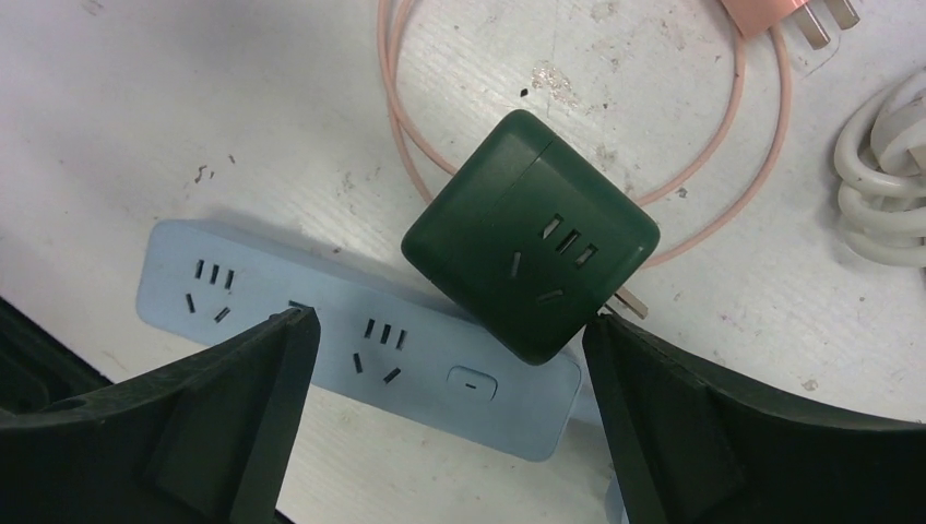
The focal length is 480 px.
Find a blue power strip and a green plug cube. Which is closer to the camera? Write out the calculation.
Blue power strip: pixel (251, 296), depth ~ 17.9 cm
Green plug cube: pixel (532, 265), depth ~ 13.4 cm
Comparison: 13.4 < 17.9
Closer to the camera: green plug cube
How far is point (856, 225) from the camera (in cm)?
16.8
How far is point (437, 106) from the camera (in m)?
0.190
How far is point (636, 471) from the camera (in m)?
0.109
